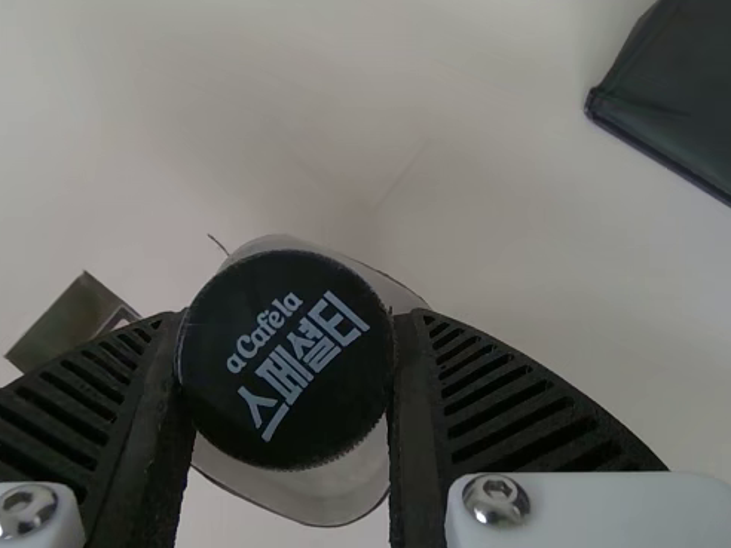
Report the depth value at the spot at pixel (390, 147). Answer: 33.3 cm
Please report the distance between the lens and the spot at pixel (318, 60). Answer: 34.8 cm
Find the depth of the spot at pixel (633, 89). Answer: 31.7 cm
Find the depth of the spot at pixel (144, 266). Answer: 30.5 cm
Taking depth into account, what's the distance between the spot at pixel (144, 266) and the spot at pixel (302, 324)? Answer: 23.6 cm
